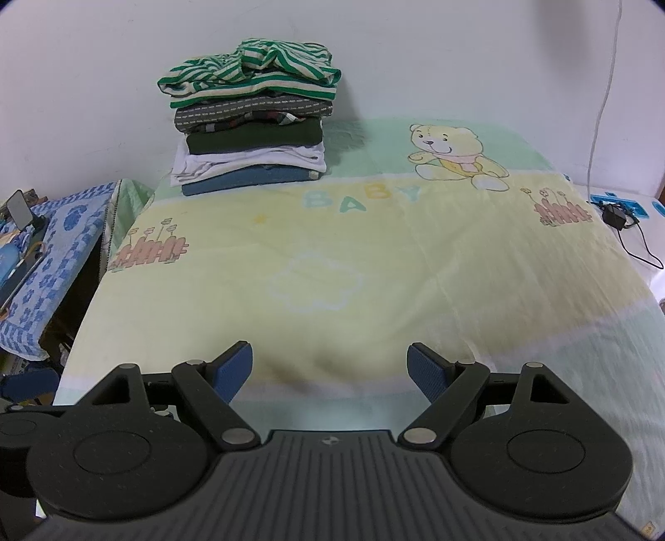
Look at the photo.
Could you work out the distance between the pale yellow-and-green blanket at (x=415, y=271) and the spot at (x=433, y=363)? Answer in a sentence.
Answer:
They're about 224 mm apart.
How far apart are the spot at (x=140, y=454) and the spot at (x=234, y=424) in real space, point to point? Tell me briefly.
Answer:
Straight line: 23 mm.
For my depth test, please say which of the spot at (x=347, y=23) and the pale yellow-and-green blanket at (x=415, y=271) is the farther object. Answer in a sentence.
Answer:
That's the spot at (x=347, y=23).
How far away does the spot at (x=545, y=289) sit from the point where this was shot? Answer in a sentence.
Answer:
I'd estimate 290 mm.
